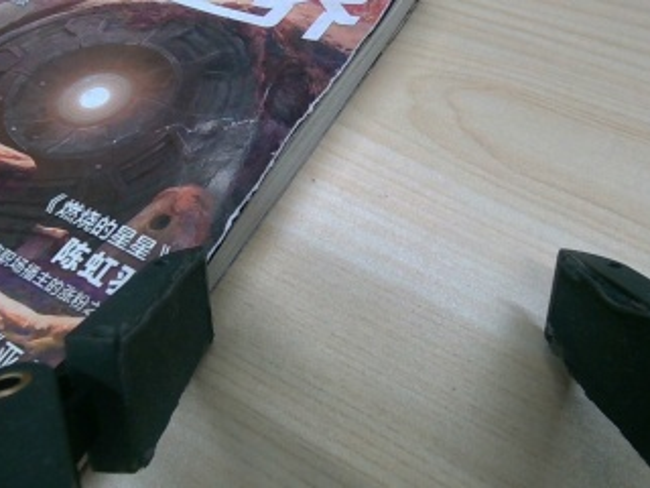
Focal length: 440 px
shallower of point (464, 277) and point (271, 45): point (464, 277)
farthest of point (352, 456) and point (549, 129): point (549, 129)
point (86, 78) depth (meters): 0.132
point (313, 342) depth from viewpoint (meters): 0.102
